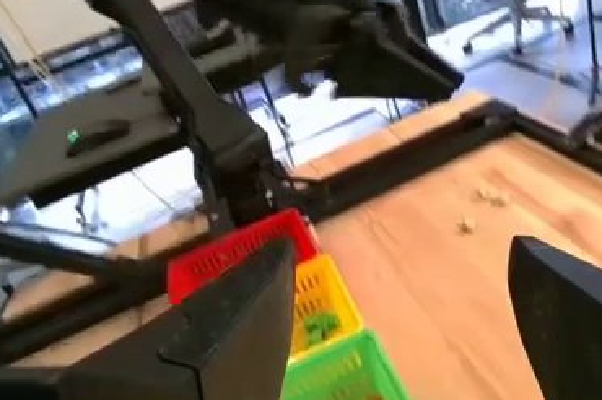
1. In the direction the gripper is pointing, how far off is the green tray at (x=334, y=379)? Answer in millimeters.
228 millimeters.
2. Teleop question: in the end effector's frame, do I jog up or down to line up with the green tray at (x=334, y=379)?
Down.
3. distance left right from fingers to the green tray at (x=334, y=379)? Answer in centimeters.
3.1 centimeters to the left.
